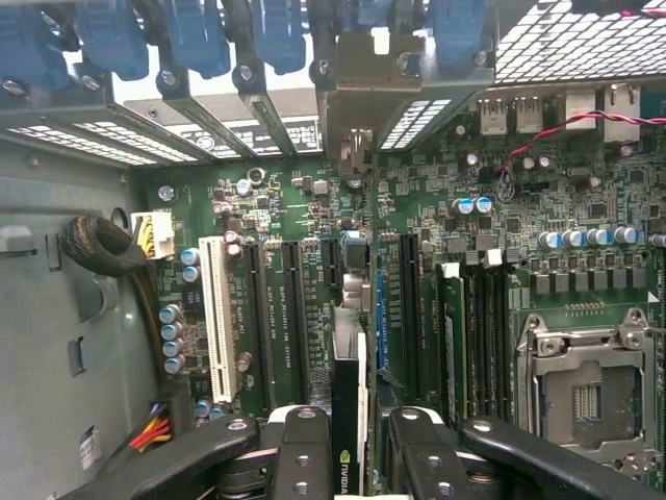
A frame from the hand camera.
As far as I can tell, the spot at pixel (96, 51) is 0.09 m from the camera.
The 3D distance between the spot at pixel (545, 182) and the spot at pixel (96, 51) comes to 0.21 m.
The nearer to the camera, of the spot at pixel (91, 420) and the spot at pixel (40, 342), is the spot at pixel (40, 342).
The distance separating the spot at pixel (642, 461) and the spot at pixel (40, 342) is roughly 0.30 m.
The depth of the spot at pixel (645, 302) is 0.22 m.
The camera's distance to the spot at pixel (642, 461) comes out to 0.23 m.
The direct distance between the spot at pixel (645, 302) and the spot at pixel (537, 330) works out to 0.06 m.
